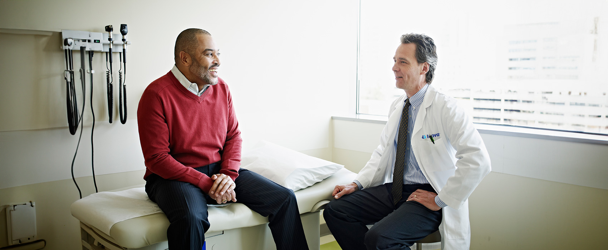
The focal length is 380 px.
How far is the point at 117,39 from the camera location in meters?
2.10

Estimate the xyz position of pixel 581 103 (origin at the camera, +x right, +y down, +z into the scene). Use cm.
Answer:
(148, -12, 202)

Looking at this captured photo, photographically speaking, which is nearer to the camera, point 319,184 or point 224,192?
point 224,192

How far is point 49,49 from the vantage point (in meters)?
1.96

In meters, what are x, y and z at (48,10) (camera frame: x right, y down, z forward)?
(-1.31, -0.59, 1.94)

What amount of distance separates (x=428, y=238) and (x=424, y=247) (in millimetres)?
62

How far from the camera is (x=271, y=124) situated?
2.87 metres

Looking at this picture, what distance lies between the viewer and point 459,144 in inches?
64.2

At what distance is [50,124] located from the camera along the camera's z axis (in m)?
1.99

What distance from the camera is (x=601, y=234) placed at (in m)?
1.83

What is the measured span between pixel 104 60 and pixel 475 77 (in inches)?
88.6

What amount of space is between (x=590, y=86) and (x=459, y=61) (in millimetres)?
764

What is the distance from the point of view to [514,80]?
2.27m

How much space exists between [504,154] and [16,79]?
2.60 metres

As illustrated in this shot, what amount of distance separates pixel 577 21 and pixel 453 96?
810 millimetres

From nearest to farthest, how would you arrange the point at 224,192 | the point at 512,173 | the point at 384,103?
the point at 224,192, the point at 512,173, the point at 384,103

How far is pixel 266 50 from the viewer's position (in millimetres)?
2805

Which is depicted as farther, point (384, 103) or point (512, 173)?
point (384, 103)

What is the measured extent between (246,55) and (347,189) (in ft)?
4.10

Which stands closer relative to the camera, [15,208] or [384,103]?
[15,208]

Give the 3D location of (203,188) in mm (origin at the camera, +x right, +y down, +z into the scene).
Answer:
(-462, 293, 1746)

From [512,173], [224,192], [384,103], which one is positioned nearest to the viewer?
[224,192]

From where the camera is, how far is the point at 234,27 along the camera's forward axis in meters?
2.61
